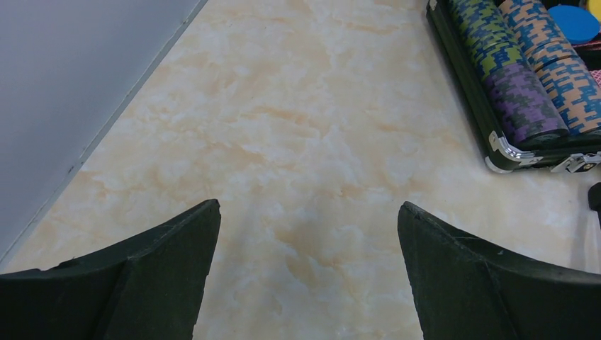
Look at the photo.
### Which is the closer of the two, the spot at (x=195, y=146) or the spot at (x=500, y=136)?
The spot at (x=500, y=136).

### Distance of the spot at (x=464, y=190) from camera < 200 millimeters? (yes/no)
No.

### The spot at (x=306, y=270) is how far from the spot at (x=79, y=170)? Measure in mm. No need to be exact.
Approx. 214 millimeters.

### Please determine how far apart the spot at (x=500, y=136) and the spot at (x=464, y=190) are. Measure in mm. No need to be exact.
Approx. 49 millimeters.

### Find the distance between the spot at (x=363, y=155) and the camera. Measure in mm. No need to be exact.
Approx. 264 millimeters.

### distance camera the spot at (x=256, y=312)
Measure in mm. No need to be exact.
Approx. 209 millimeters.

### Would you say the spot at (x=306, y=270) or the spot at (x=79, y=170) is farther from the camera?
The spot at (x=79, y=170).

